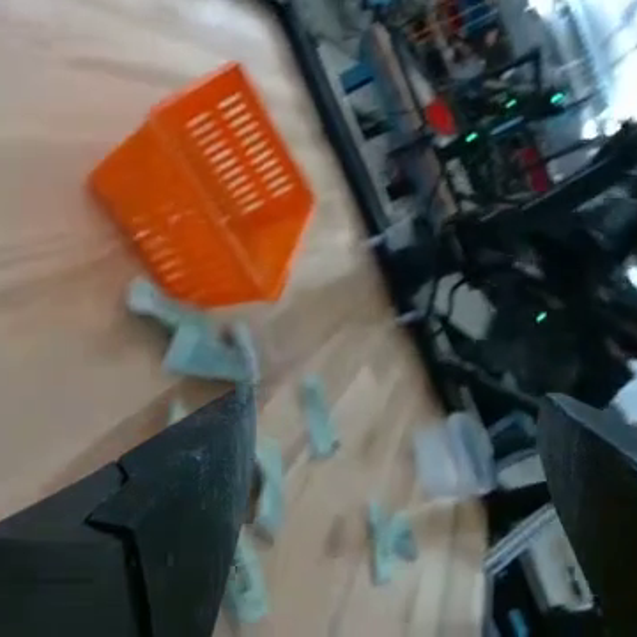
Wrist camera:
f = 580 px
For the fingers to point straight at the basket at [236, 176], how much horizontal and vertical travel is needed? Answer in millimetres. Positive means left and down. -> [+95, -15]
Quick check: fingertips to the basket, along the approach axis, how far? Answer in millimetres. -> 323
